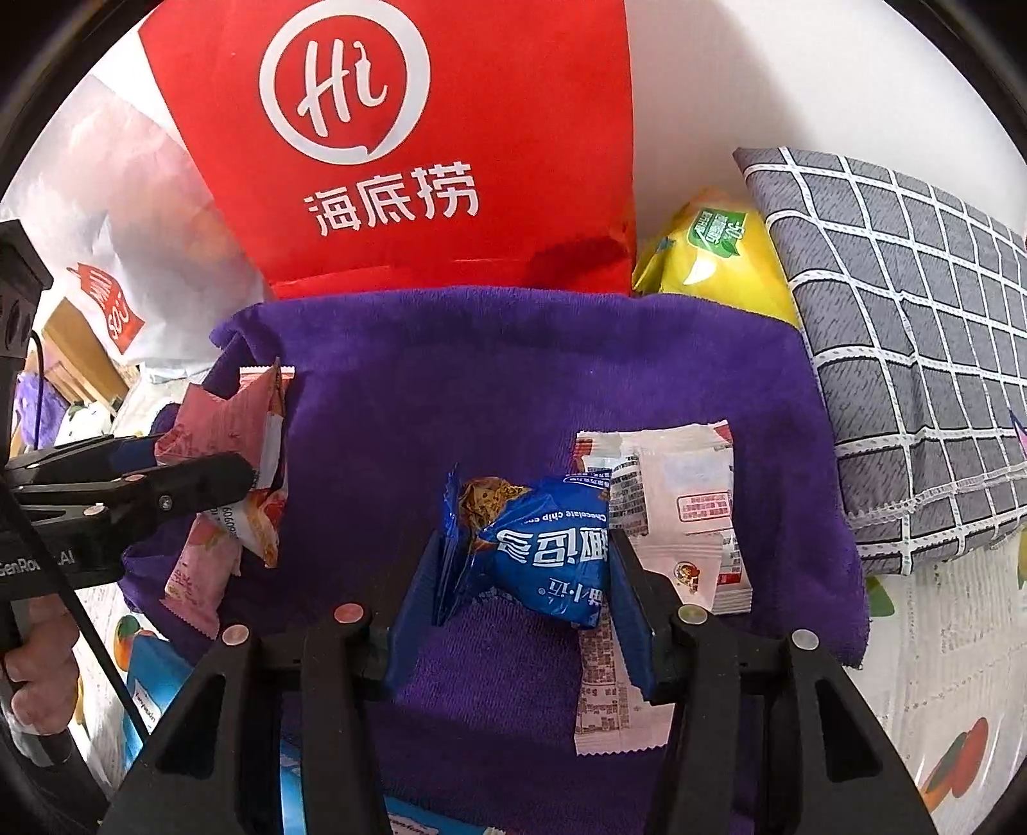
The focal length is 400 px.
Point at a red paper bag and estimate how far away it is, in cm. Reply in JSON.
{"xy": [369, 143], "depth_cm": 12.3}
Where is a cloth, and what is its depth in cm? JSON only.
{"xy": [411, 384], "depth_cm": 19.9}
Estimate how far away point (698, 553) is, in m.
0.115
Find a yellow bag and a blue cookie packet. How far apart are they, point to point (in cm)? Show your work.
Yellow bag: pixel (714, 253), depth ≈ 16.4 cm
Blue cookie packet: pixel (536, 543), depth ≈ 10.5 cm
Gap in the image plane ≈ 15.1 cm
Depth gap = 16.4 − 10.5 = 5.9 cm
Distance = √(gap in the image plane² + depth gap²) = √(15.1² + 5.9²) = 16.2 cm
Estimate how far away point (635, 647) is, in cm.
7.5
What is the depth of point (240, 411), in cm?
12.2
